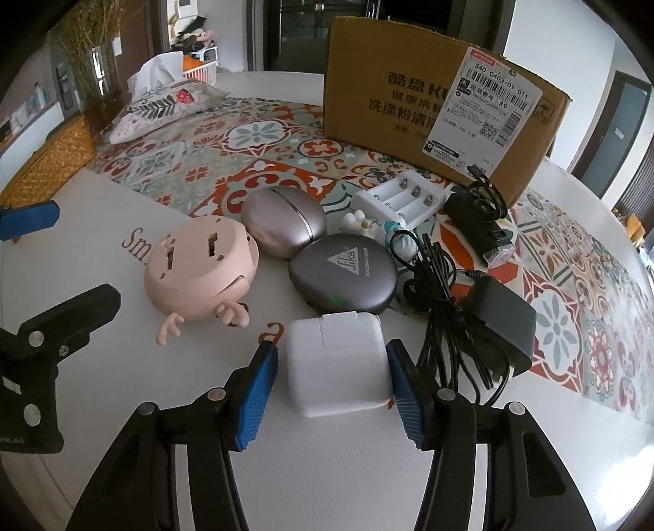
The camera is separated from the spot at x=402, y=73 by 6 in.
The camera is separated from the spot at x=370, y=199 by 7 in.
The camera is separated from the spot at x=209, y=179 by 8 in.
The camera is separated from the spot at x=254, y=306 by 6 in.
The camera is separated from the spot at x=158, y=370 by 5 in.
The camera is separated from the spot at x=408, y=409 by 3 in.
